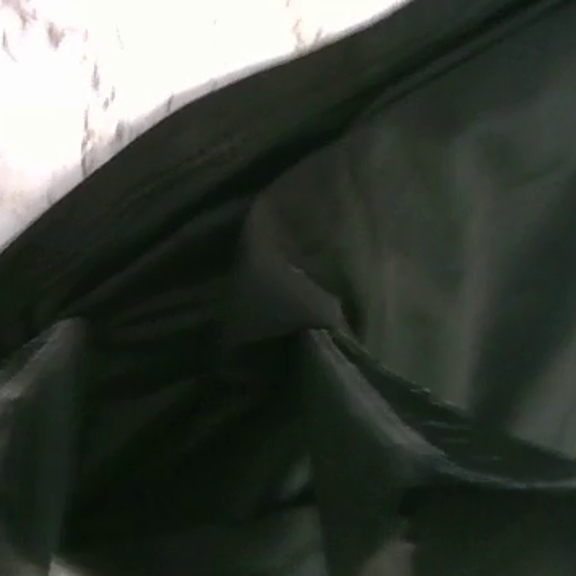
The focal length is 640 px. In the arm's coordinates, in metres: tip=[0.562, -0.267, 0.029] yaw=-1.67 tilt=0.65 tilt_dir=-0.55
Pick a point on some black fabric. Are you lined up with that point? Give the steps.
Black fabric: pixel (288, 356)
Going straight down, the gripper lands at: (183, 324)
Error right in the image ≈ 0.024 m
Error up in the image ≈ -0.009 m
Image right, in the arm's axes = (cos(yaw), sin(yaw)) = (cos(-1.67), sin(-1.67)) = (-0.099, -0.995)
Image up, in the arm's axes = (-sin(yaw), cos(yaw)) = (0.995, -0.099)
Move = error right × image right + error up × image up = 0.024 × (-0.099, -0.995) + (-0.009) × (0.995, -0.099) = (-0.011, -0.023) m
Goal = tip + move = (0.562, -0.267) + (-0.011, -0.023) = (0.551, -0.290) m
Distance to move = √((-0.011)² + (-0.023)²) = 0.025 m
Lined up (within 0.02 m)? 0.025 ≥ 0.02, so no
